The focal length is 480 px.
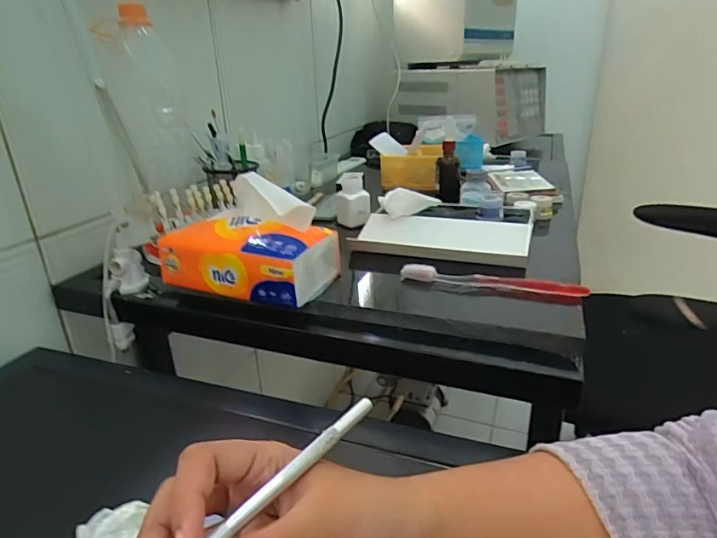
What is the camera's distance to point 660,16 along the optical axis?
1.189 metres

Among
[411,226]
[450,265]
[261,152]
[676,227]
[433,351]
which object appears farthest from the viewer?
[676,227]

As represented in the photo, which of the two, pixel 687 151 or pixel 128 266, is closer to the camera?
pixel 128 266

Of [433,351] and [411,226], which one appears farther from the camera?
[411,226]

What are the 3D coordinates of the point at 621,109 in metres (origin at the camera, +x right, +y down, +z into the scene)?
(0.760, -0.461, 1.376)

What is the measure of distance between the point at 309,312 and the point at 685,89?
56.04 inches

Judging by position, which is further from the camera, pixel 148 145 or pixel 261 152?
pixel 261 152

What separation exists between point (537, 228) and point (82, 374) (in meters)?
0.617

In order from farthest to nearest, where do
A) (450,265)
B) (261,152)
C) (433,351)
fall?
1. (261,152)
2. (450,265)
3. (433,351)

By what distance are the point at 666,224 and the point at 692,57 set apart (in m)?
0.549

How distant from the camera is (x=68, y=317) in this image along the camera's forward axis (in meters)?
0.601

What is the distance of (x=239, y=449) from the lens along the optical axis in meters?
0.225

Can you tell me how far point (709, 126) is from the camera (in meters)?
1.440

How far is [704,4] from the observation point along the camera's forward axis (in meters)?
1.188

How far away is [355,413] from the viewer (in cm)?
25.4

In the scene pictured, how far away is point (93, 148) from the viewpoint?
0.537 meters

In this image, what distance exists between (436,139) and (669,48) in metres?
0.753

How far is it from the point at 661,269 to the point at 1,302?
1.844 meters

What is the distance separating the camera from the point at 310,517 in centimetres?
20.8

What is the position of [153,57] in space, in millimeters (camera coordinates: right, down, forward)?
(-249, -257, 579)

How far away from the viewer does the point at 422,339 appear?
1.502 ft

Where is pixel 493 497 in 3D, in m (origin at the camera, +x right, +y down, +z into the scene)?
(0.072, 0.121, 0.252)
